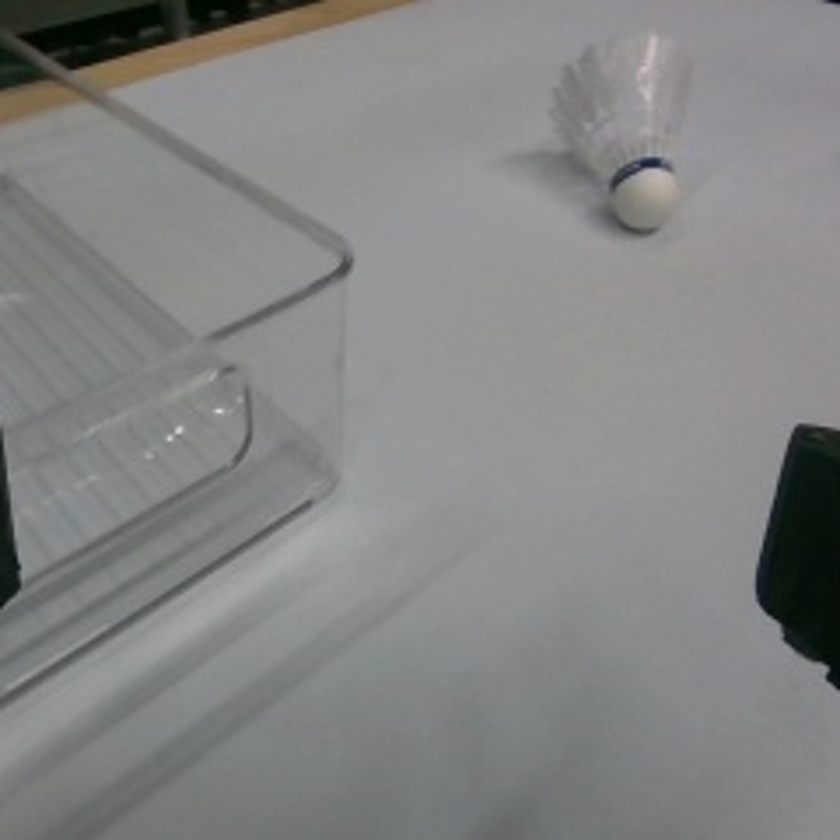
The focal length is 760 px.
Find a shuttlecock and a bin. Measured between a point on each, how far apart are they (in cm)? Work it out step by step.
Shuttlecock: pixel (628, 120), depth ≈ 32.1 cm
Bin: pixel (292, 383), depth ≈ 18.1 cm
Offset in the image plane ≈ 18.2 cm
Depth offset = 32.1 - 18.1 = 14.0 cm
Total distance = sqrt(offset in the image plane^2 + depth offset^2) = sqrt(18.2^2 + 14.0^2) = 23.0 cm
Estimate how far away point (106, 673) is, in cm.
18.4
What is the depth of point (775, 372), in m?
0.261
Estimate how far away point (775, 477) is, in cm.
22.8
